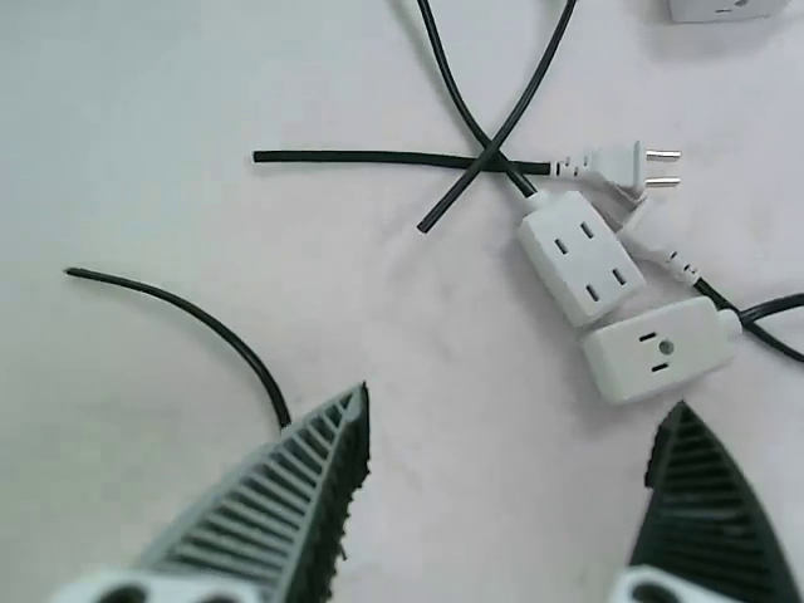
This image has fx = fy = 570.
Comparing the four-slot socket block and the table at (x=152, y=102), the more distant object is the table.
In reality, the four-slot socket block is 33mm wide.
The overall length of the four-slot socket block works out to 53mm.
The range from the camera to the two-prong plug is 234mm.
